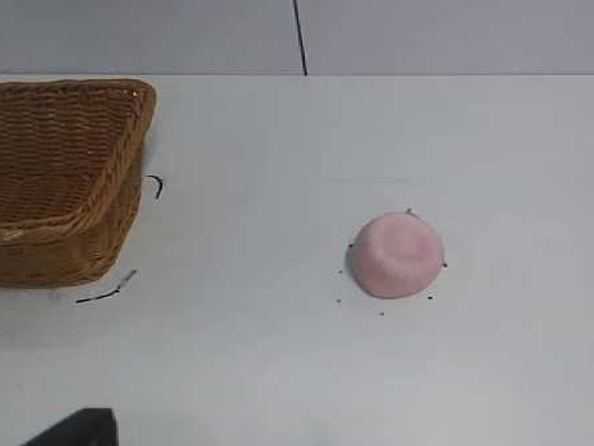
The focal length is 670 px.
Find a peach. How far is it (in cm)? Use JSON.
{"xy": [396, 256], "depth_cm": 46.6}
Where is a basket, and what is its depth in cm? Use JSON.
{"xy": [34, 174], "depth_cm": 59.5}
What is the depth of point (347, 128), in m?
0.638
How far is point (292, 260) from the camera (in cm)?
51.7
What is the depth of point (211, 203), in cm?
56.8
